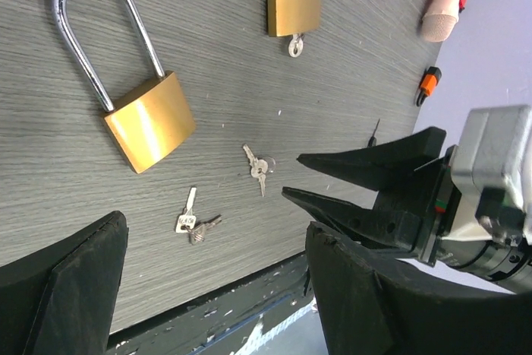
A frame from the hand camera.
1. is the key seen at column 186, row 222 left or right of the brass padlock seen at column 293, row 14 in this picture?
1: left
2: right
1
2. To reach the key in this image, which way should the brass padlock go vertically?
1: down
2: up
1
